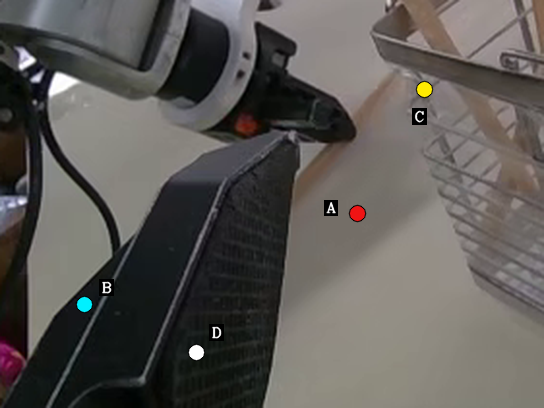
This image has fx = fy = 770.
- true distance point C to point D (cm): 21.2
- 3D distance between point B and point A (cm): 34.4
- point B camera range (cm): 6.8
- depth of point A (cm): 40.7
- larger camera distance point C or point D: point C
